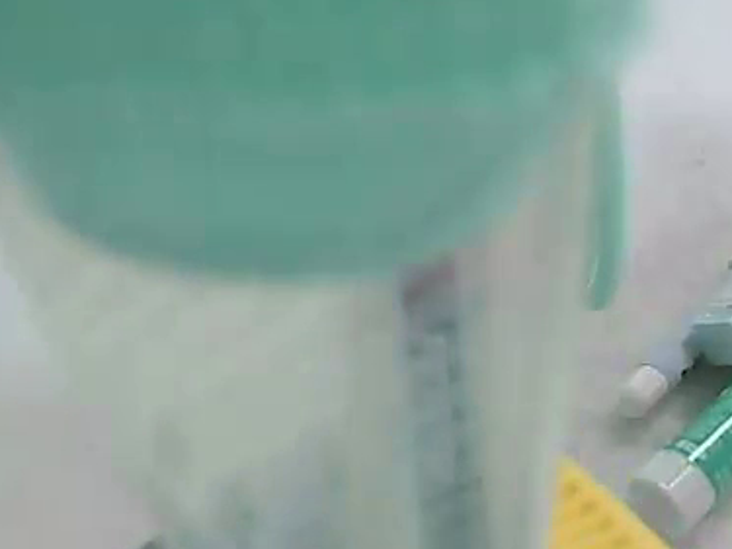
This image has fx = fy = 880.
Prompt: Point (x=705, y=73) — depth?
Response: 367 mm

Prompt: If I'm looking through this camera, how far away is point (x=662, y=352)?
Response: 263 mm

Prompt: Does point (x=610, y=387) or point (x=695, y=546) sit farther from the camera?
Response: point (x=610, y=387)

